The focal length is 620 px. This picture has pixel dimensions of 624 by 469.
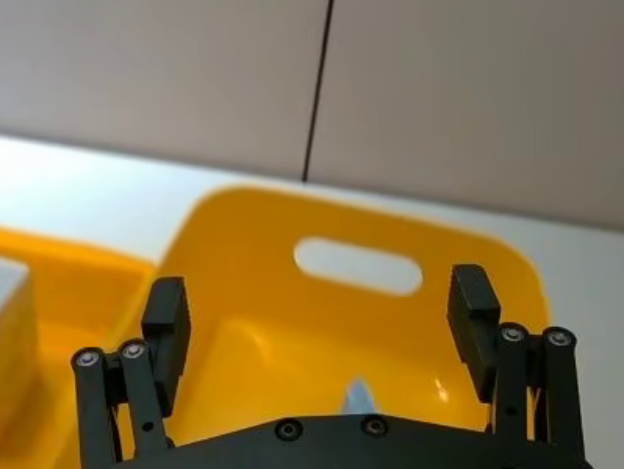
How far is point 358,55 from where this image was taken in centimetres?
47.5

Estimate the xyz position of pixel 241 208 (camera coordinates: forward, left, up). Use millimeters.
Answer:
(369, 42, 16)

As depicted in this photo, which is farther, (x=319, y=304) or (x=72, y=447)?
(x=319, y=304)

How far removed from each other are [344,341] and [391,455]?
0.312 metres

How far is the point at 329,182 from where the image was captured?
561 mm

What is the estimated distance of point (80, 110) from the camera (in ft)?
1.767

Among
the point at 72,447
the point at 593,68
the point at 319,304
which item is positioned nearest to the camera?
the point at 72,447

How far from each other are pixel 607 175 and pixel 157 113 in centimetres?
38.6

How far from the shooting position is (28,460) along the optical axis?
1.110 feet

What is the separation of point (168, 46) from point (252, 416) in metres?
0.295

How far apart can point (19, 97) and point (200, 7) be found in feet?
0.645

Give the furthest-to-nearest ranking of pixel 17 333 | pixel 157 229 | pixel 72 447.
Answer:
pixel 157 229
pixel 17 333
pixel 72 447

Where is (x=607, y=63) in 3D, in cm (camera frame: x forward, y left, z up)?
(44.9, -21.7, 12.6)

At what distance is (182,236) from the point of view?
333mm

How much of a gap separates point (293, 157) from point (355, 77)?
0.317 ft

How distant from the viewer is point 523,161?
20.31 inches

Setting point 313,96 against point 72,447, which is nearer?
point 72,447

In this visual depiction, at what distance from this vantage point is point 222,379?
1.305 feet

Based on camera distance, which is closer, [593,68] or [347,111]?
[593,68]

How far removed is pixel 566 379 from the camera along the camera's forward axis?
146mm

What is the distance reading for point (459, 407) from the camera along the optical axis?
400mm

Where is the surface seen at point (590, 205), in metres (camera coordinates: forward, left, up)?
(0.533, -0.241, 0.025)

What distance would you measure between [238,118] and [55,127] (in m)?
0.173
